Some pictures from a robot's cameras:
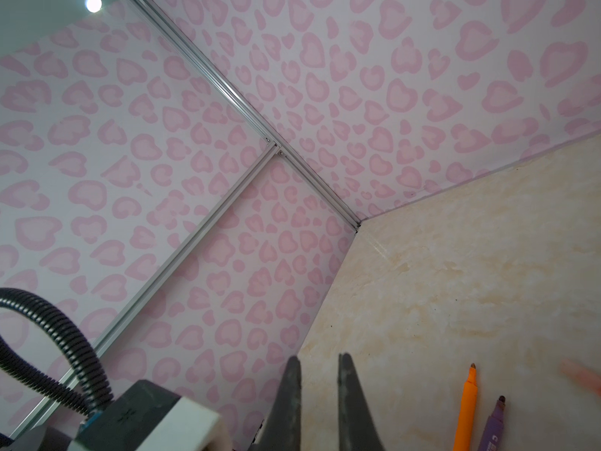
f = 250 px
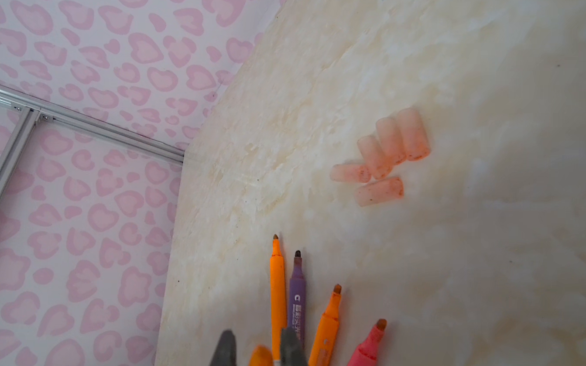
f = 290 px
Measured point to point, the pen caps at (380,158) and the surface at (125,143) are 31.0 inches apart.
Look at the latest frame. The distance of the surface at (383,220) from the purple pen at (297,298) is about 4.2 inches.
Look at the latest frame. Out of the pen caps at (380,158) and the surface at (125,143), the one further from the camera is the surface at (125,143).
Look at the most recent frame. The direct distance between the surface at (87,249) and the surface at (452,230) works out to 29.9 inches.
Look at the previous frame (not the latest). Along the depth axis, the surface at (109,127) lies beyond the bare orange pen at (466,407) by 15.2 inches.
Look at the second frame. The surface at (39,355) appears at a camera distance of 20.9 inches.
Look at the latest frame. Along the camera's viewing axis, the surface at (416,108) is 9.6 inches out.
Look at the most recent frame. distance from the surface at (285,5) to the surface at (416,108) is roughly 14.5 inches
